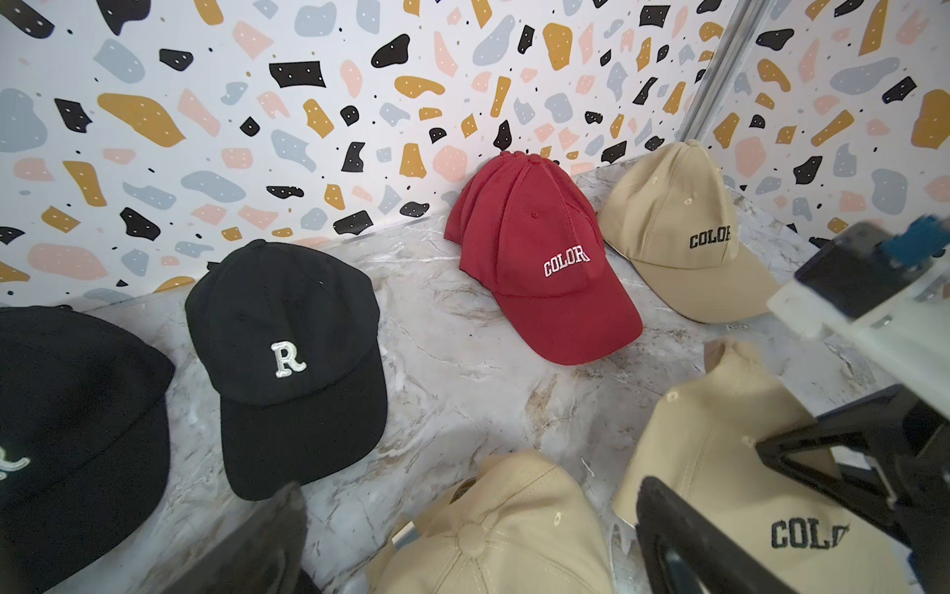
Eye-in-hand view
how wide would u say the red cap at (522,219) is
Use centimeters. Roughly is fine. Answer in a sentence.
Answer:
The real-world width of the red cap at (522,219) is close to 17 centimeters.
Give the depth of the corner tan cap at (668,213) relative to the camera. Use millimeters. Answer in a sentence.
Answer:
Measured from the camera, the corner tan cap at (668,213) is 438 millimeters away.
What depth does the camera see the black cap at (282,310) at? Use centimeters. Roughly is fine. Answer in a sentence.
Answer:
The distance from the camera to the black cap at (282,310) is 31 centimeters.
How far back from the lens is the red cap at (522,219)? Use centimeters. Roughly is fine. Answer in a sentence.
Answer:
Seen from the camera, the red cap at (522,219) lies at a depth of 38 centimeters.
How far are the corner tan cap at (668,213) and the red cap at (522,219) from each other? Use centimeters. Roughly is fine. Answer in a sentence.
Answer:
The segment joining the corner tan cap at (668,213) and the red cap at (522,219) has a length of 21 centimeters.
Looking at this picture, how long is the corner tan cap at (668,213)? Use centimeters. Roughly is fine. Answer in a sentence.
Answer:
The actual length of the corner tan cap at (668,213) is close to 24 centimeters.
